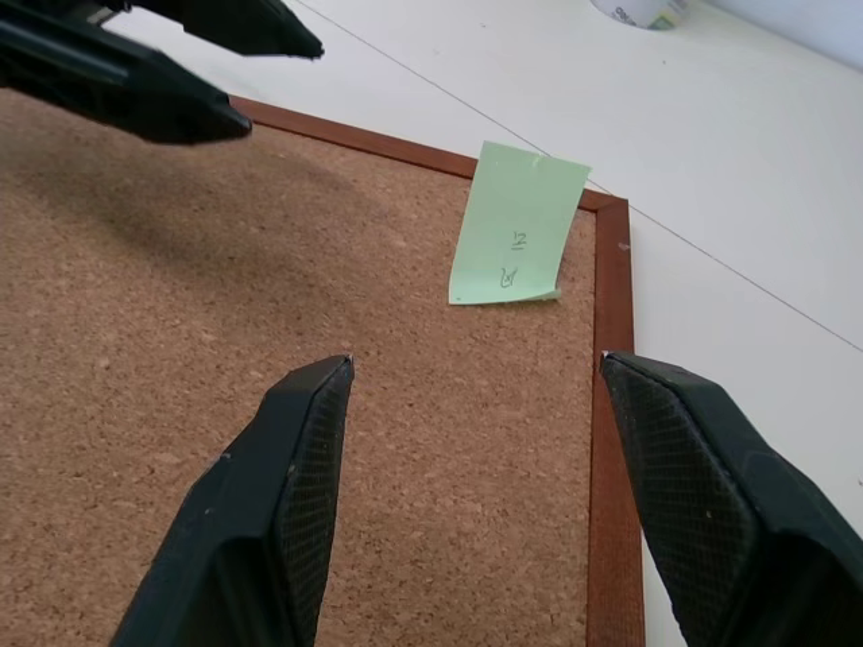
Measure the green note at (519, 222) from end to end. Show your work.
Actual size ≈ 6.4 cm
Endpoints: (500, 300), (536, 154)
Size in pixels = √((536 - 500)² + (300 - 154)²) = 150 px
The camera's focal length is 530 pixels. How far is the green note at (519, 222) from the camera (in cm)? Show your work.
Distance = focal length · actual size / size in pixels = 530 · 6.4 / 150 = 22.6 cm
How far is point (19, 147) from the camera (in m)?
0.243
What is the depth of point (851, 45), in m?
0.509
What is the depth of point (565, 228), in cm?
23.5
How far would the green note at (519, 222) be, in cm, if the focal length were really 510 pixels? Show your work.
Distance = focal length · actual size / size in pixels = 510 · 6.4 / 150 = 21.8 cm
